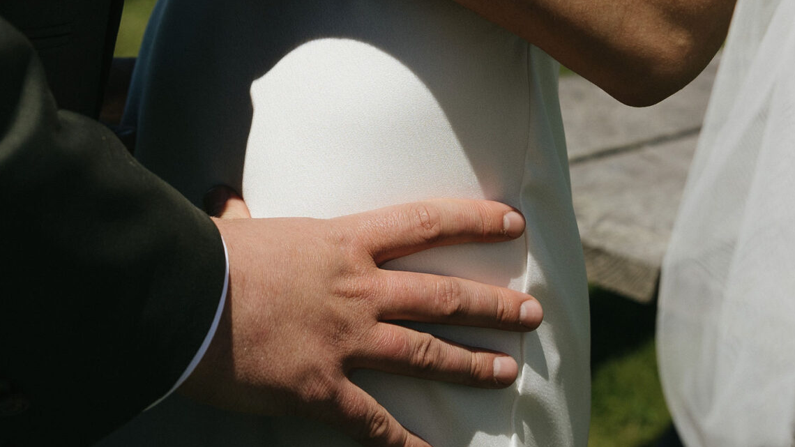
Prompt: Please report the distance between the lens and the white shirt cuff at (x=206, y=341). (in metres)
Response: It's 0.842 metres away.

